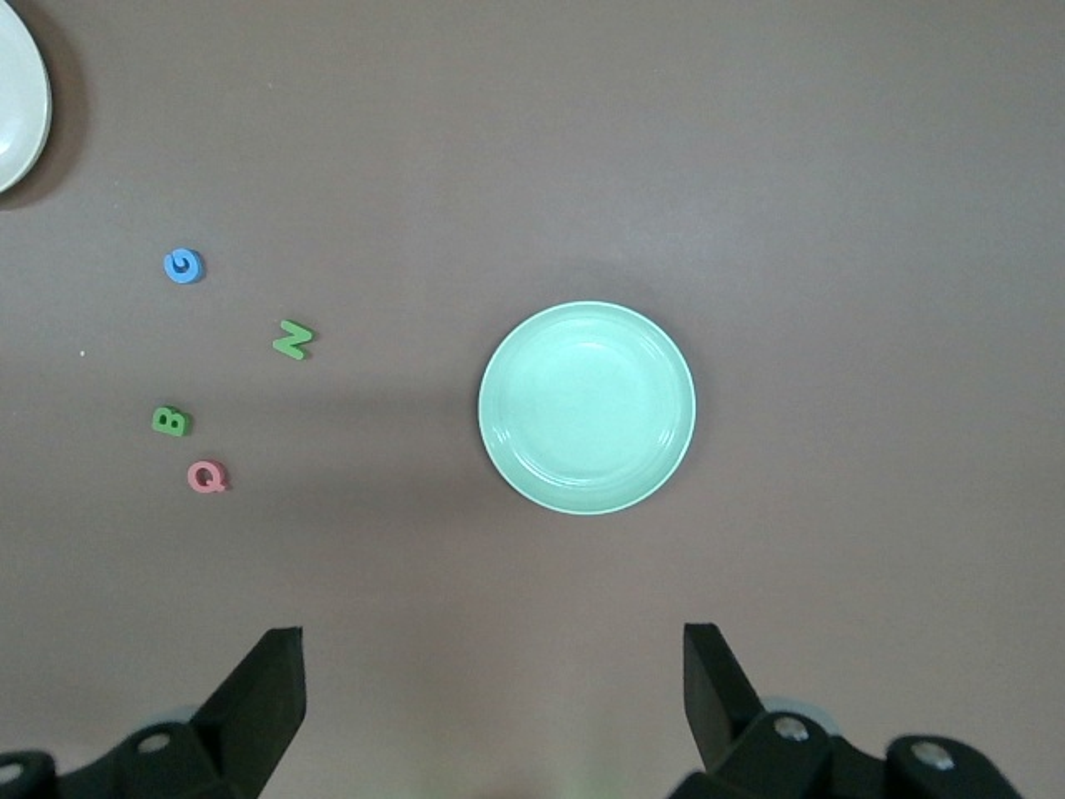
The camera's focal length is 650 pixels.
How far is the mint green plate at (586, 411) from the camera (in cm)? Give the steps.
Real size ≈ 19.7 cm
Edges: (480, 407), (694, 407)
Size in the image = 694 - 480 = 214 px
Depth = focal length * real size / size in the image = 650 * 19.7 / 214 = 59.8 cm
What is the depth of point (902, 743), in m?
0.097
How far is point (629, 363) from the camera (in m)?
0.601
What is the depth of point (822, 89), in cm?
56.3
